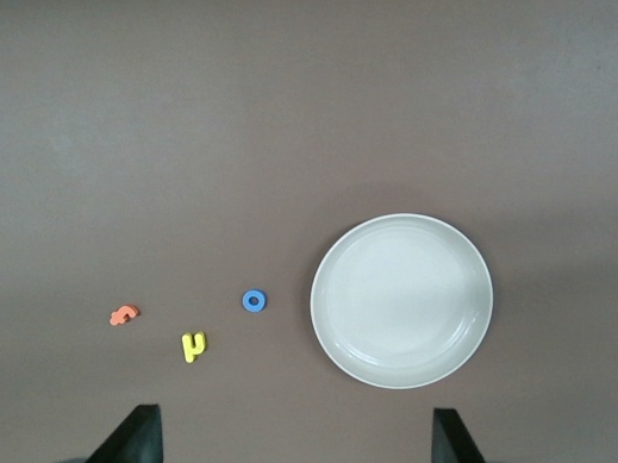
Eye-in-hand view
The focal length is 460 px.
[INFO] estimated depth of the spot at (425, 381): 51 centimeters
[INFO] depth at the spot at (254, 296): 52 centimeters
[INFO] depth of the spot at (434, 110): 48 centimeters
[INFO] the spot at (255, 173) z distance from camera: 50 centimeters
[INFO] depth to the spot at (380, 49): 48 centimeters
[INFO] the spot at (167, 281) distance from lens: 52 centimeters
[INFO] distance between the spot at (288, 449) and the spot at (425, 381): 19 centimeters
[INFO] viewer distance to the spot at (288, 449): 55 centimeters
